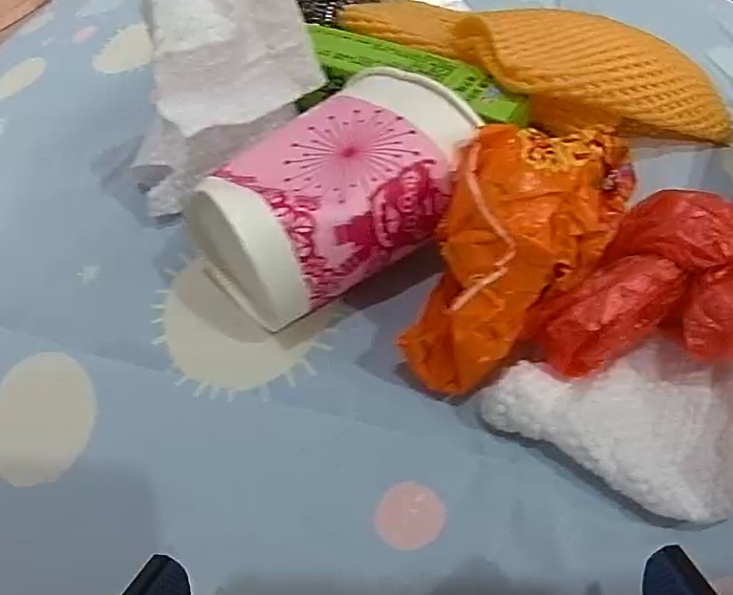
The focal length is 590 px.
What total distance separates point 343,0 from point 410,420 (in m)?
0.200

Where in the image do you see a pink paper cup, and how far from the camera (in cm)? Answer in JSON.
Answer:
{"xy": [334, 216], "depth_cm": 16.1}

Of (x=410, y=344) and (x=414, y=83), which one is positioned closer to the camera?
(x=410, y=344)

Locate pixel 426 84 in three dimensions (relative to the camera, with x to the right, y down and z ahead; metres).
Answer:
(0.018, -0.070, 0.183)

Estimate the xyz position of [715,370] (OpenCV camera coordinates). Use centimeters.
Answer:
(10.4, 1.9, 15.3)

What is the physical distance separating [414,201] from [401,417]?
6.3 centimetres

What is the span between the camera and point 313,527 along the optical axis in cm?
15.2

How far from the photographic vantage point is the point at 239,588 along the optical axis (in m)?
0.143

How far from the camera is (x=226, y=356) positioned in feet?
0.613

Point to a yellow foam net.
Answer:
(602, 73)

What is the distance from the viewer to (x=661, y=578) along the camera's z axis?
9.4cm

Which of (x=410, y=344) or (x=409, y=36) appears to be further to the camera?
(x=409, y=36)

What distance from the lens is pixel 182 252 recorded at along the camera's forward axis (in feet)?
0.707

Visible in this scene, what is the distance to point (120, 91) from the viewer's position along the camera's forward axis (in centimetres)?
29.7

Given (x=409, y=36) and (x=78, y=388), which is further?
(x=409, y=36)

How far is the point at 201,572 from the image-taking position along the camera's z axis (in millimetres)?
146

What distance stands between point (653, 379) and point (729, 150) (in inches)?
6.23

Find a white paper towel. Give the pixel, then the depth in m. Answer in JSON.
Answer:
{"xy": [679, 426], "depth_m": 0.147}

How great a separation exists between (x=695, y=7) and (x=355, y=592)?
42.1 centimetres

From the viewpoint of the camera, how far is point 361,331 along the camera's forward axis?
188 millimetres
